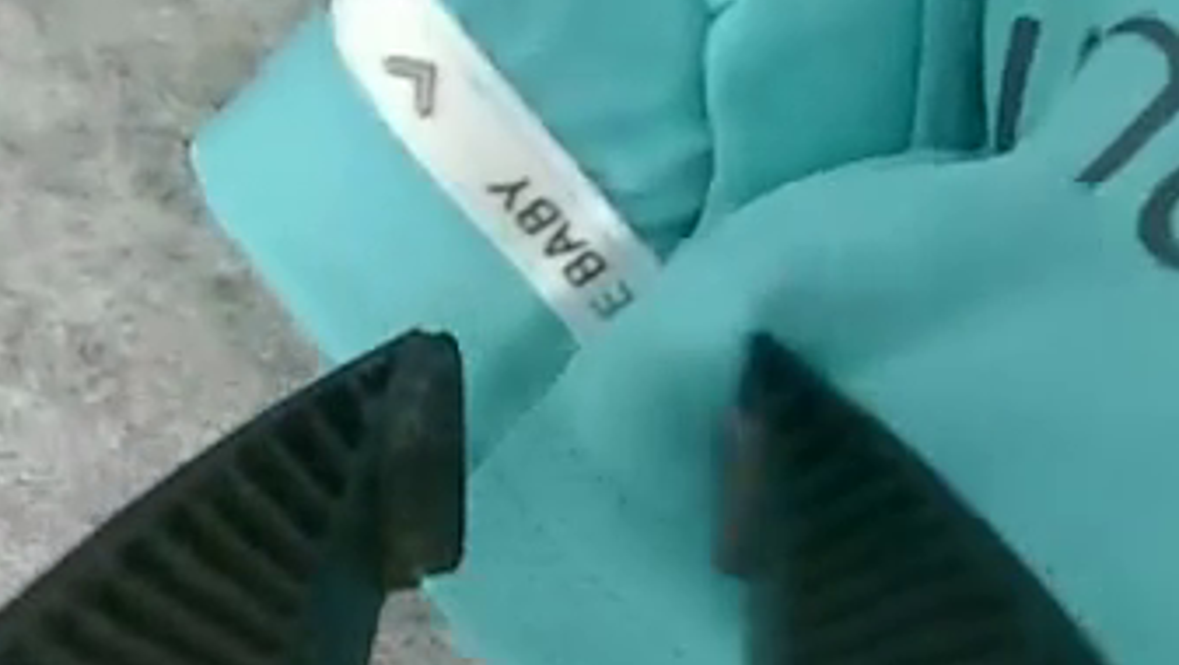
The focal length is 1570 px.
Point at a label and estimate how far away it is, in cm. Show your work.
Pixel: (491, 159)
Endpoints: (430, 176), (526, 106)
Apparent span = √((526 − 430)² + (176 − 106)²) = 119 px
True span ≈ 1.0 cm
Distance from the camera = focal length × true span ÷ apparent span = 1570 × 1.0 ÷ 119 = 13.2 cm
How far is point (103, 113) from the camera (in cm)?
18.2
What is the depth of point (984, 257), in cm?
11.7
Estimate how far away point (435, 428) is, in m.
0.12
